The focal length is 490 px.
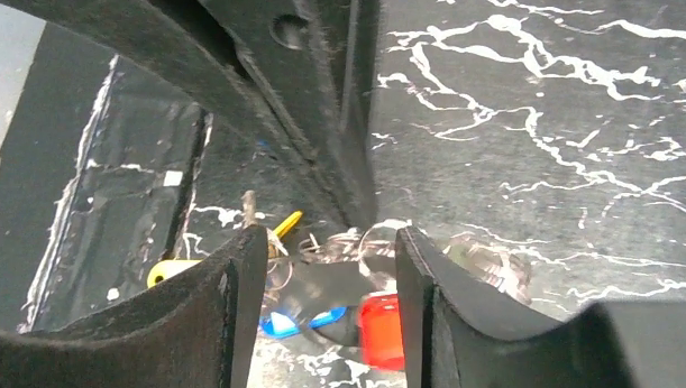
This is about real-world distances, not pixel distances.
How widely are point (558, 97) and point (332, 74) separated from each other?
0.223m

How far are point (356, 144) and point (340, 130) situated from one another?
0.048ft

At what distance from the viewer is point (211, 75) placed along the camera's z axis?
116mm

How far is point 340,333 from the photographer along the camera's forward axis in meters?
0.267

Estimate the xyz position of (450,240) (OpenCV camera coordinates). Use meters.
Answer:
(0.063, 0.027, 0.282)

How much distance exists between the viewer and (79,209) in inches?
11.60

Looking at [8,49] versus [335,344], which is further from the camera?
[8,49]

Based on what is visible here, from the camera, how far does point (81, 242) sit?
28.9 cm

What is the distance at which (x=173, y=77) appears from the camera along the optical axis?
0.116 metres

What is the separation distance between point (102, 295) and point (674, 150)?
0.353 meters

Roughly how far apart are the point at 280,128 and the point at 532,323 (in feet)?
0.270

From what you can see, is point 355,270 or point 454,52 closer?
point 355,270

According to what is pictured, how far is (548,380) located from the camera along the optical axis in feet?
0.148

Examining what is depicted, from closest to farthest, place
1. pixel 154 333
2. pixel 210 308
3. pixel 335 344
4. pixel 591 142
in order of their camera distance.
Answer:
1. pixel 154 333
2. pixel 210 308
3. pixel 335 344
4. pixel 591 142

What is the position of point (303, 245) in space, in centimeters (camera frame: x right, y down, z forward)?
(-2.2, 2.9, 28.3)

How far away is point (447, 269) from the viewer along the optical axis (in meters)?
0.103

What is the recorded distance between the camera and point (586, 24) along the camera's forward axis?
0.325 metres

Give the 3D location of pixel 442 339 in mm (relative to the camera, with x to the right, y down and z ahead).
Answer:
(16, 23, 79)

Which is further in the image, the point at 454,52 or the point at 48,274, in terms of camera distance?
the point at 454,52

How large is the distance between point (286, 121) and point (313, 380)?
0.584ft

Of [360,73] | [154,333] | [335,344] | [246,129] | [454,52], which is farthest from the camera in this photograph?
[454,52]

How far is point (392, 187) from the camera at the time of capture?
293 millimetres

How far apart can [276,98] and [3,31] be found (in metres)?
0.316
